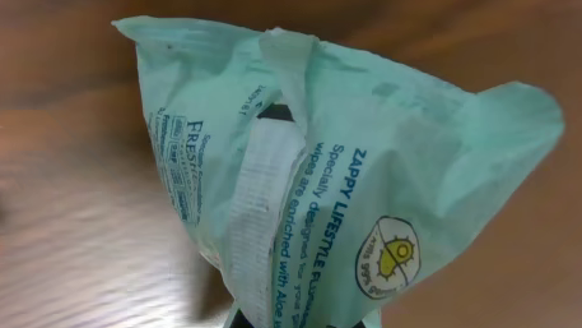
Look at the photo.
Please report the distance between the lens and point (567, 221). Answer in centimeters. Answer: 19.1
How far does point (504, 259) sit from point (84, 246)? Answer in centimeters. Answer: 17.3
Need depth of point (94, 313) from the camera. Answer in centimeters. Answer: 14.0
